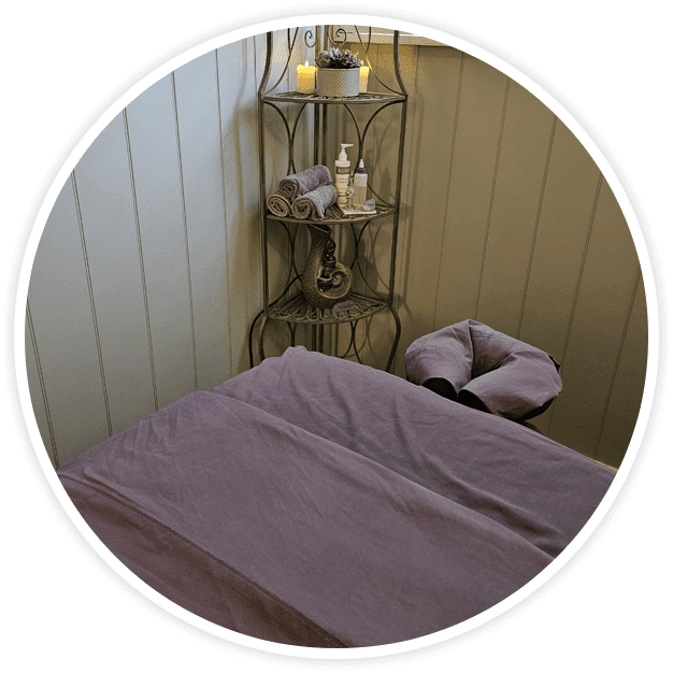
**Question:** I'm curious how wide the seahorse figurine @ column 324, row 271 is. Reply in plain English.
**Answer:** 0.14 m wide.

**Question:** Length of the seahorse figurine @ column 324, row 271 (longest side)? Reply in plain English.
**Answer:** My estimate is 0.24 m.

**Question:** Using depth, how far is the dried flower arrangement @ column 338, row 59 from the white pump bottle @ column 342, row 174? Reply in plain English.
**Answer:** Somewhere around 0.33 m.

